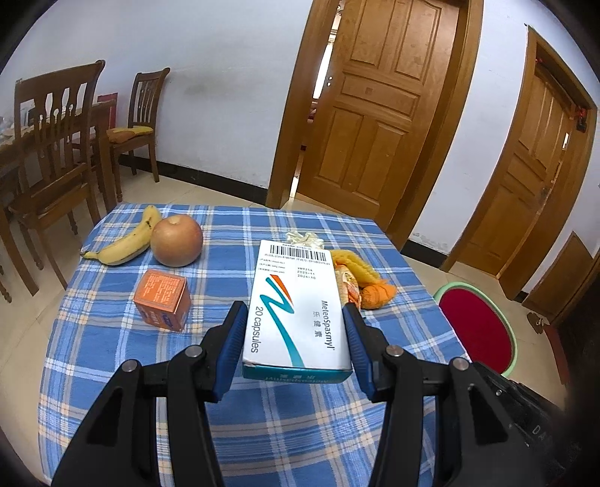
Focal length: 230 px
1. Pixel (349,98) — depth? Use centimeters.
131
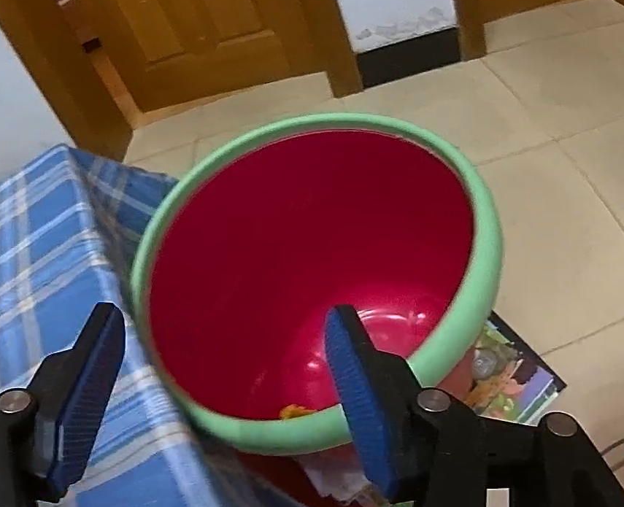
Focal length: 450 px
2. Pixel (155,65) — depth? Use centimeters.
153
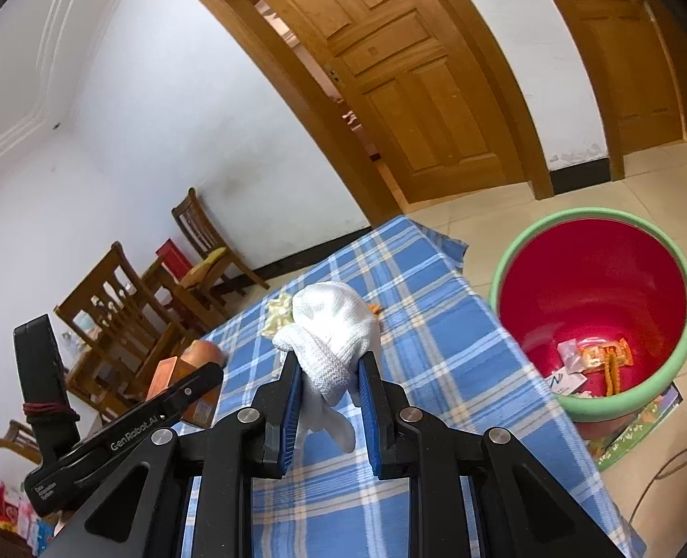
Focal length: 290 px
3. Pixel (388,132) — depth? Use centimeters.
150
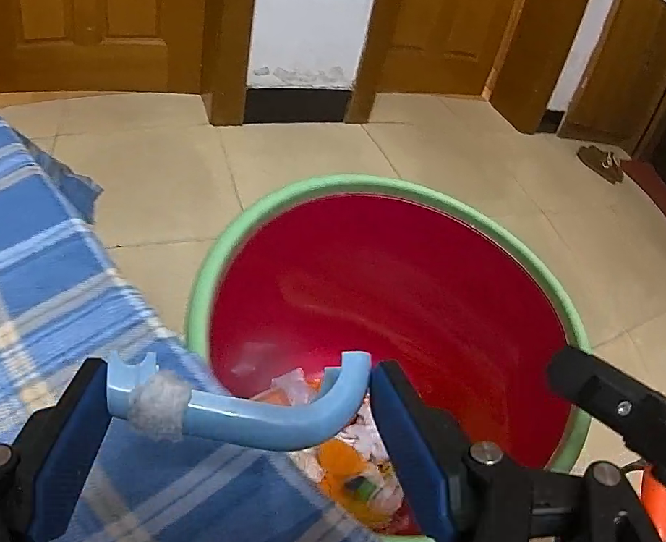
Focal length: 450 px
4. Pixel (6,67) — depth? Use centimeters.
111
